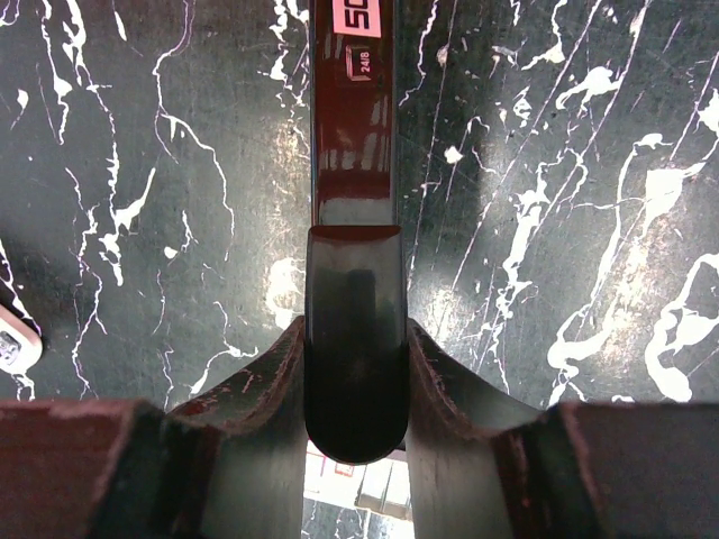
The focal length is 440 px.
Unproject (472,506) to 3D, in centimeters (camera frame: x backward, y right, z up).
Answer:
(-6.3, 1.6, -3.3)

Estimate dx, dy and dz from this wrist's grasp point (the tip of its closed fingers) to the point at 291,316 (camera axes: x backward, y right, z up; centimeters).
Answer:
(-6.1, -3.3, -0.1)

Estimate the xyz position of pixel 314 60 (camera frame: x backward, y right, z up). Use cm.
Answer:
(-12.5, -1.4, 6.1)

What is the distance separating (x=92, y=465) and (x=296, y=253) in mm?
168

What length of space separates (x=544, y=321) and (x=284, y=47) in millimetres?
156

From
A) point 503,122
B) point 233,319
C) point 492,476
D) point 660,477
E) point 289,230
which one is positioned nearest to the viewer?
point 660,477

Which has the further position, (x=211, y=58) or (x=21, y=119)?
(x=21, y=119)

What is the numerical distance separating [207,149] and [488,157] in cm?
11.7

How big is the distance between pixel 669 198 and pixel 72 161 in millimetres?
253

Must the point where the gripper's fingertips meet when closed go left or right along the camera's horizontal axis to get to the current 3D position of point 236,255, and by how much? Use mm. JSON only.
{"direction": "left", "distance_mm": 57}

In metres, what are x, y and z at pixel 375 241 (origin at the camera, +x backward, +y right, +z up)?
(-0.116, 0.003, 0.008)

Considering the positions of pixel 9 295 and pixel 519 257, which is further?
pixel 9 295

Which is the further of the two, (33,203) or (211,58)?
(33,203)

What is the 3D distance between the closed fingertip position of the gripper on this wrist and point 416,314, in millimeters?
56

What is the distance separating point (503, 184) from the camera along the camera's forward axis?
0.174m

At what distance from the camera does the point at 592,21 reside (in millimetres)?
151

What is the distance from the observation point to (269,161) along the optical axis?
18.5cm

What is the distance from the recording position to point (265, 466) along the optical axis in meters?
0.073

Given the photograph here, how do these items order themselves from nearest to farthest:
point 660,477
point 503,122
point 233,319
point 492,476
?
point 660,477
point 492,476
point 503,122
point 233,319

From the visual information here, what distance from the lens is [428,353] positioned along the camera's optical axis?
110mm

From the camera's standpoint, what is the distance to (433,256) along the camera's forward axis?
0.189 m

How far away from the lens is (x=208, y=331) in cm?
22.0

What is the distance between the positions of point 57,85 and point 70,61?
0.013m

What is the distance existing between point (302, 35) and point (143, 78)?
0.232ft

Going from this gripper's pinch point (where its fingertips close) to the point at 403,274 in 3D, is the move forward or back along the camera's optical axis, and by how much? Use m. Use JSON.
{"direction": "back", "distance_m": 0.031}

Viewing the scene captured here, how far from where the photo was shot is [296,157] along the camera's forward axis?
18.3cm

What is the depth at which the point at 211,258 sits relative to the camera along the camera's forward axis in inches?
8.10
